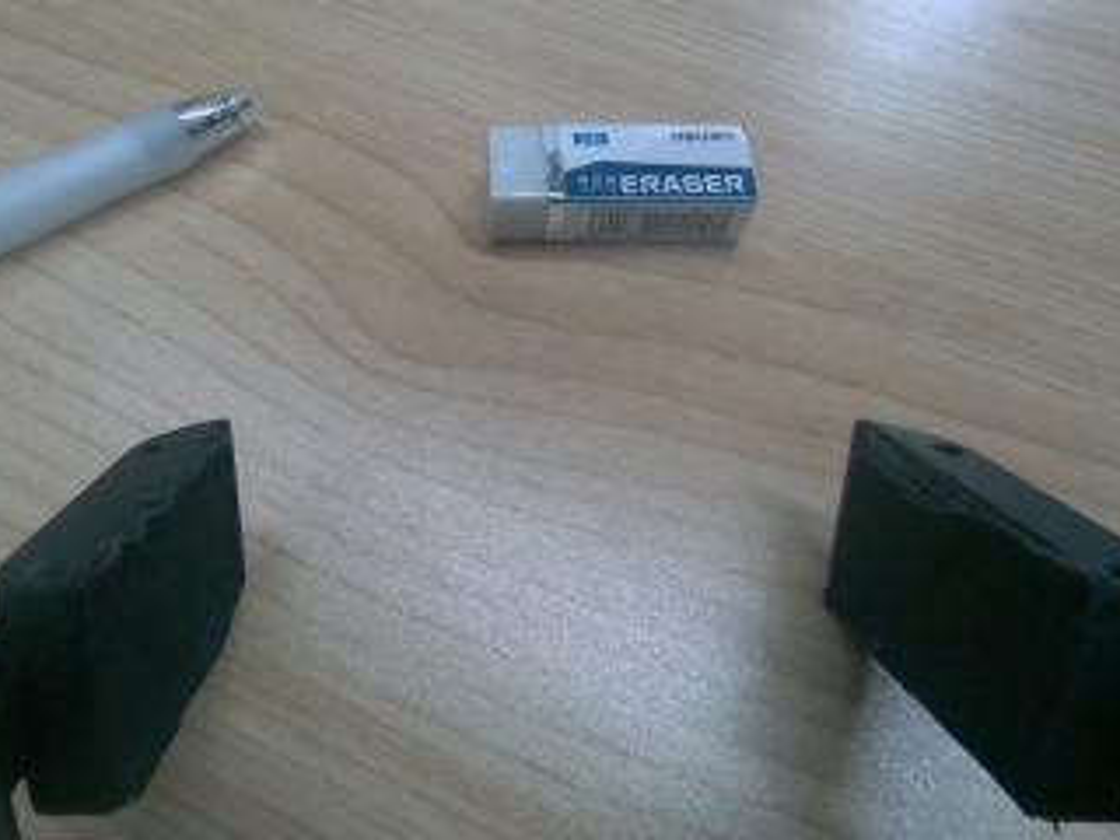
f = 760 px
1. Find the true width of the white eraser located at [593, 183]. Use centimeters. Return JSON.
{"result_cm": 1.9}
